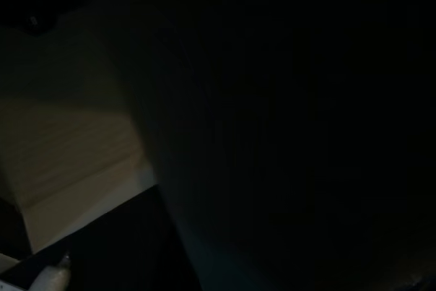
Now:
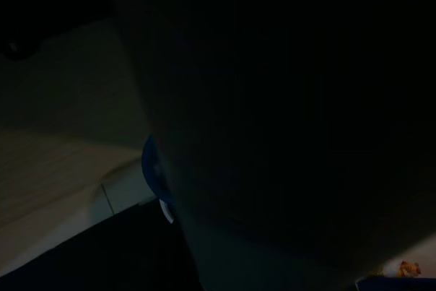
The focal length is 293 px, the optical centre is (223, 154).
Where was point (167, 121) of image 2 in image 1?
out of view
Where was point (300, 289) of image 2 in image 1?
out of view
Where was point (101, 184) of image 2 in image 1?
[146, 152]
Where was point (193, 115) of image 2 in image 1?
out of view
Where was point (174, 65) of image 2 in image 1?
out of view
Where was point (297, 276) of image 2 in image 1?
out of view
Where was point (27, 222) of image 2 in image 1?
[78, 187]
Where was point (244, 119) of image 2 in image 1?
out of view
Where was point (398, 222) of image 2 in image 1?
out of view
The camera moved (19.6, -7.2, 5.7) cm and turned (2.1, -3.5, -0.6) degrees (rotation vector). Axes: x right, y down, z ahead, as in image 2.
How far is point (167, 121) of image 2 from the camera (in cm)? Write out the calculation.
Same point in image 1: out of view, so can't triangulate
Depth: about 6.8 cm
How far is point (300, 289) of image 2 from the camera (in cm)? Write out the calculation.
Same point in image 1: out of view, so can't triangulate
Depth: about 6.8 cm
